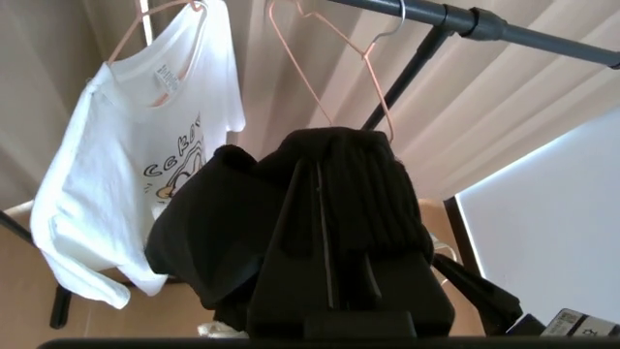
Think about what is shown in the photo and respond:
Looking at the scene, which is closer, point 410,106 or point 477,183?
point 410,106

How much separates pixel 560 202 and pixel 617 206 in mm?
178

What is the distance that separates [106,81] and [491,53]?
843 mm

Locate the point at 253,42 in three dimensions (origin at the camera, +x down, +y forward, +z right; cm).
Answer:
(-28.1, 67.9, -11.1)

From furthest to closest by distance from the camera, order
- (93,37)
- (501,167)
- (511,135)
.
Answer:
(501,167) > (511,135) > (93,37)

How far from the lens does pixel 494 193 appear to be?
151.1 cm

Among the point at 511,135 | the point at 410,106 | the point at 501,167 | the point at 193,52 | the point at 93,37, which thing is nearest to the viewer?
the point at 193,52

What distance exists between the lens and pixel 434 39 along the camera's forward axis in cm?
40.8

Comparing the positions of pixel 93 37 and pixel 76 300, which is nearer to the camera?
pixel 93 37

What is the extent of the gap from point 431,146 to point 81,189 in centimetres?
113.0

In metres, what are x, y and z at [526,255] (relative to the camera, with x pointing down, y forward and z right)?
(0.352, 1.353, 0.954)

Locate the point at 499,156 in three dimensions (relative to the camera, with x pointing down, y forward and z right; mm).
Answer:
(-73, 1333, 820)

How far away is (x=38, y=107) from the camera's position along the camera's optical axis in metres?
0.81

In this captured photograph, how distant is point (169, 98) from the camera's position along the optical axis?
0.48 meters

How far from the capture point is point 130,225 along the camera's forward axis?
17.49 inches

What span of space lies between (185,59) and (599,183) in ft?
4.53

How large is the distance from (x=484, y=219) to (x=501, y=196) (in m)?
0.15

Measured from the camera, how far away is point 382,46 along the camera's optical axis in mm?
779

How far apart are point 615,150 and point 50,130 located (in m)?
1.77

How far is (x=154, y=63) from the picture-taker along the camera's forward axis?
1.381 feet

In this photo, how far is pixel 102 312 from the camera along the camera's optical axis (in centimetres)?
114.5

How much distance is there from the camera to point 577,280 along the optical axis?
45.68 inches

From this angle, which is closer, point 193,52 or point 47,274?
point 193,52
